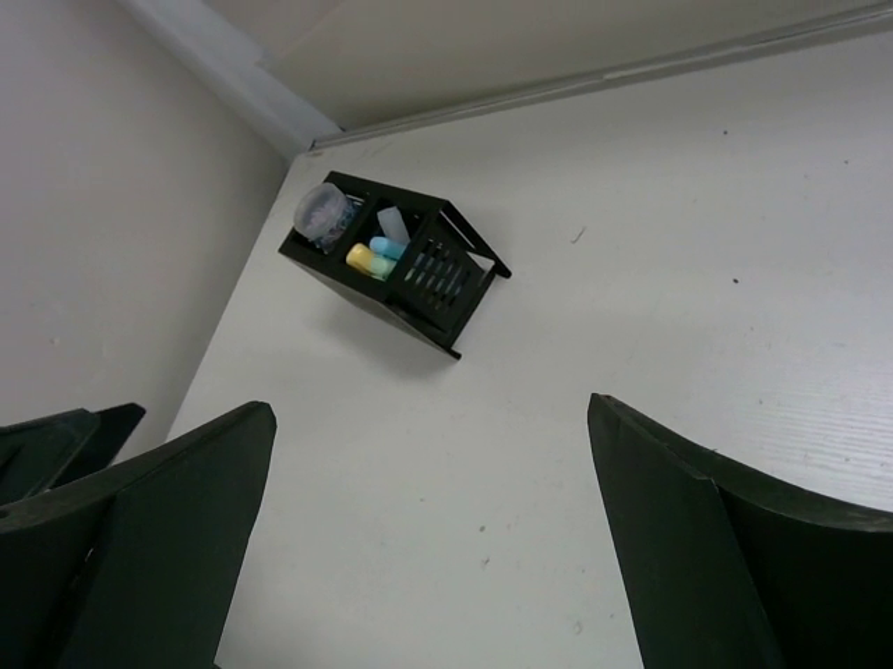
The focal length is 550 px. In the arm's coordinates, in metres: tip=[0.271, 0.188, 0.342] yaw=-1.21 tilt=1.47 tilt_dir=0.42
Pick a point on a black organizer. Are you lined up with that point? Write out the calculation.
Black organizer: pixel (436, 286)
Going straight down, the gripper lands at: (684, 583)
Gap right in the image ≈ -0.145 m
Gap up in the image ≈ 0.258 m
Image right, in the arm's axes = (cos(yaw), sin(yaw)) = (cos(-1.21), sin(-1.21)) = (0.353, -0.936)
Image up, in the arm's axes = (-sin(yaw), cos(yaw)) = (0.936, 0.353)
Move = gap right × image right + gap up × image up = -0.145 × (0.353, -0.936) + 0.258 × (0.936, 0.353) = (0.190, 0.227) m
Target = tip + move = (0.271, 0.188) + (0.190, 0.227) = (0.461, 0.415) m
Length of the move = √(0.190² + 0.227²) = 0.296 m
Lined up (within 0.02 m)? 0.296 ≥ 0.02, so no
